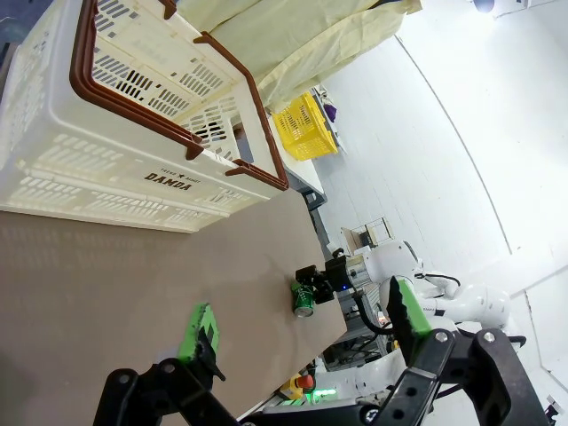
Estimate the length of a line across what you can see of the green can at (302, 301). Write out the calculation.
Actual span ≈ 8.9 cm
Edges: (302, 285), (302, 317)
Apparent span = 317 − 285 = 32 px
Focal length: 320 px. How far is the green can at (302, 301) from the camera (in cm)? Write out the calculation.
Distance = focal length × actual span ÷ apparent span = 320 × 8.9 ÷ 32 = 89.0 cm
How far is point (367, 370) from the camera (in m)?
0.967
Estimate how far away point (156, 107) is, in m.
0.564
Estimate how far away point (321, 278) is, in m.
0.853
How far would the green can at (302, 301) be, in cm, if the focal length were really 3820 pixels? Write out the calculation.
Distance = focal length × actual span ÷ apparent span = 3820 × 8.9 ÷ 32 = 1062.4 cm
